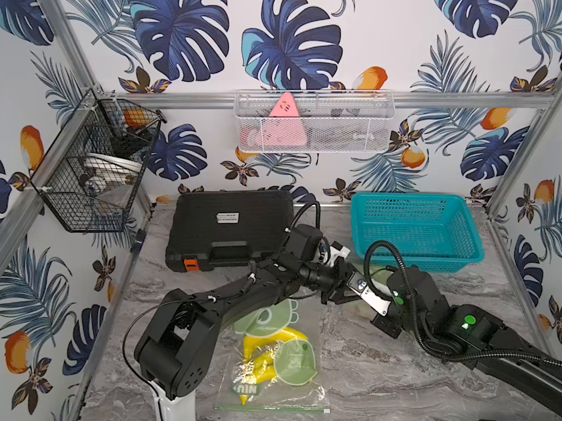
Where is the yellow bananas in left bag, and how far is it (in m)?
(259, 364), 0.873 m
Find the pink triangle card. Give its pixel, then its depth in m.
(283, 127), 0.929 m
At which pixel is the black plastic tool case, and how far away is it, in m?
(218, 228), 1.088 m
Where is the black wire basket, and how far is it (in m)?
(90, 178), 0.852 m
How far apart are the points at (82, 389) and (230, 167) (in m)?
0.742
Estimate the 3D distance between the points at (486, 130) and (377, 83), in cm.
37.0
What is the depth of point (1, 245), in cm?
62.7
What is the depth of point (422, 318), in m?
0.551
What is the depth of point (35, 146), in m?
0.755
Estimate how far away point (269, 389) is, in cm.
83.7
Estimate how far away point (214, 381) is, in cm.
87.2
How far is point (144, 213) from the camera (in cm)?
125.8
